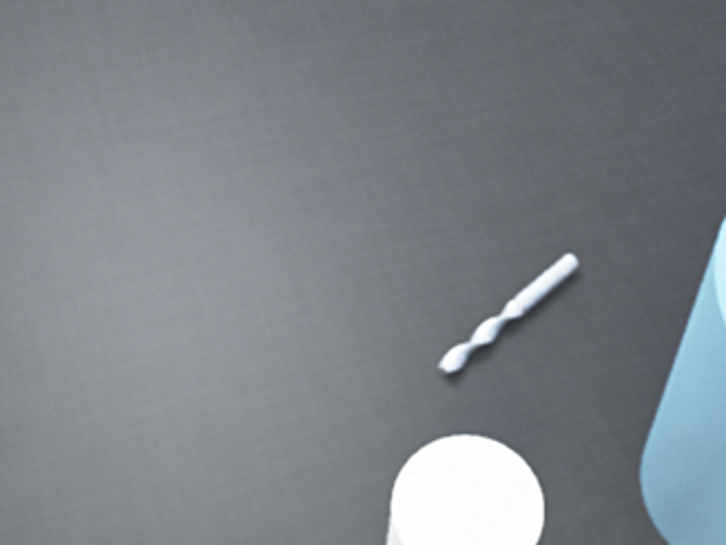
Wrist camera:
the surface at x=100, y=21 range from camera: 15.2 inches
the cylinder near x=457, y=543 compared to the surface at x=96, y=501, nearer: the cylinder near x=457, y=543
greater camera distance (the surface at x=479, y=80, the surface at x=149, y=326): the surface at x=479, y=80
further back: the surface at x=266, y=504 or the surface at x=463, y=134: the surface at x=463, y=134
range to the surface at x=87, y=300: 12.3 inches
